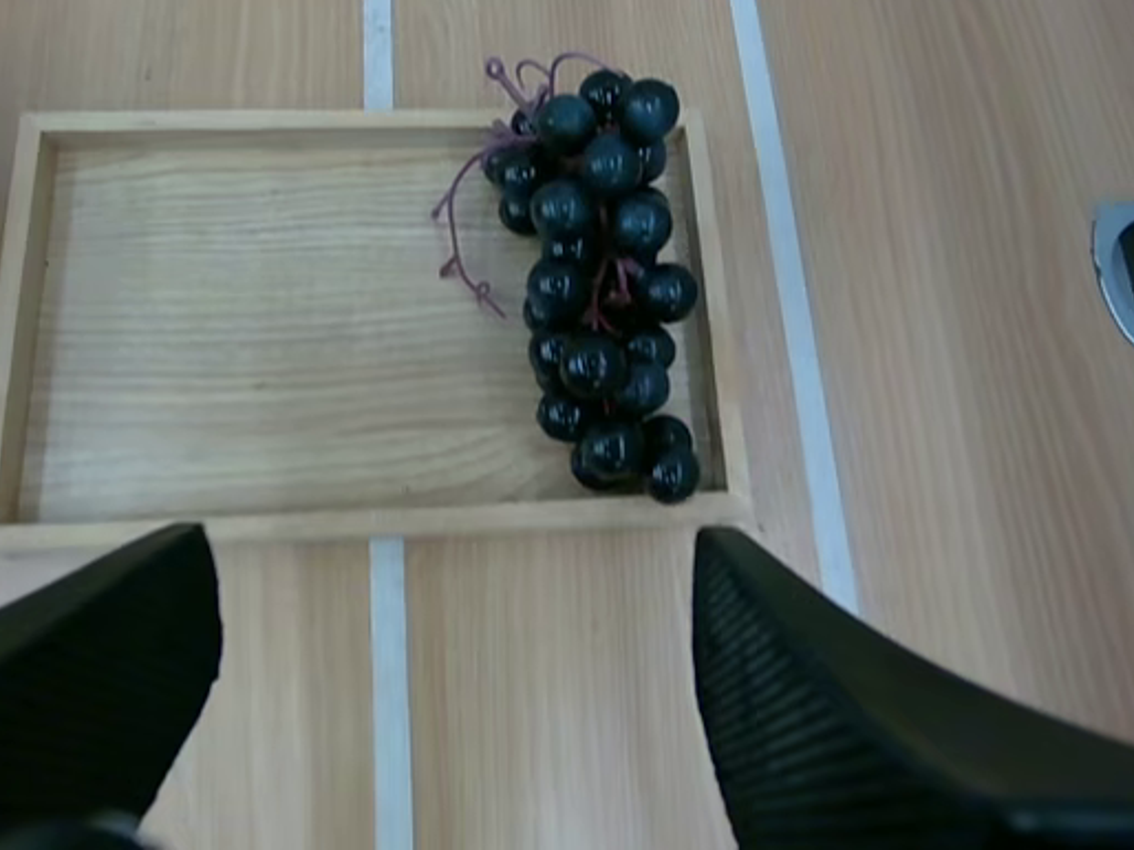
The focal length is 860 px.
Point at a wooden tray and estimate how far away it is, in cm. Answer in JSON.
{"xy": [232, 347], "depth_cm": 31.4}
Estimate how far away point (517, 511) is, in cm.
29.1
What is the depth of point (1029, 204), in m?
0.369
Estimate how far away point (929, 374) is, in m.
0.344
